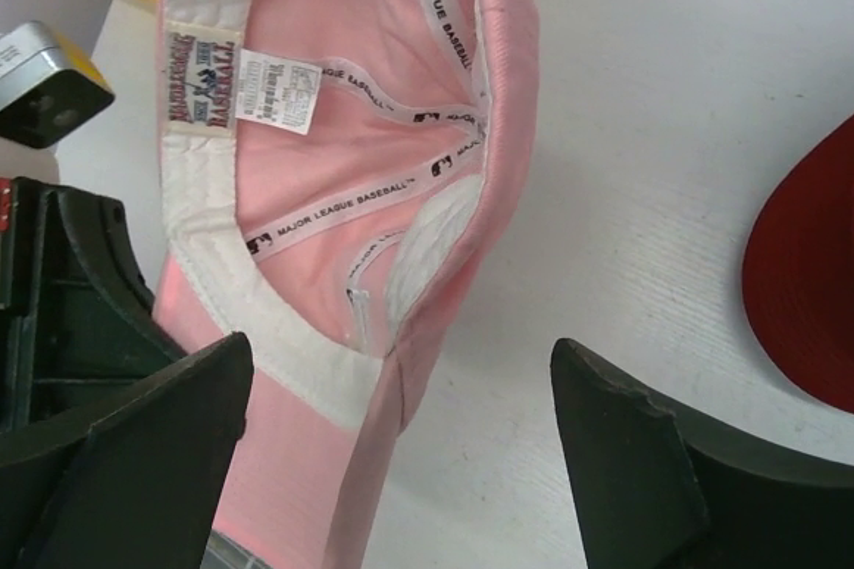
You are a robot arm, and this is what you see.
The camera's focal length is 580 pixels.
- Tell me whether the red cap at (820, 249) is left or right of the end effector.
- right
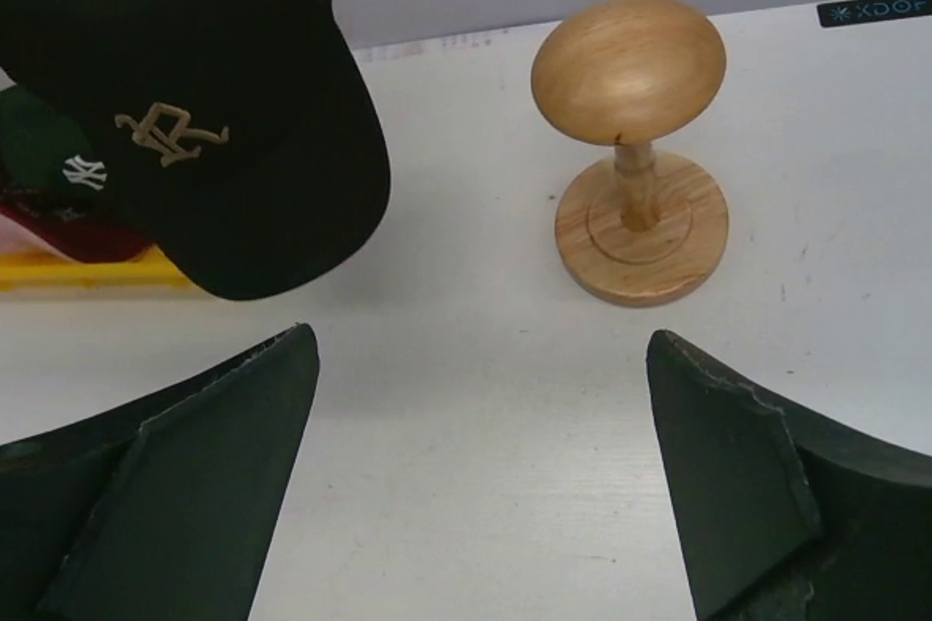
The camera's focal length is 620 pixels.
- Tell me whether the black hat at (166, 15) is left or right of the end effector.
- left
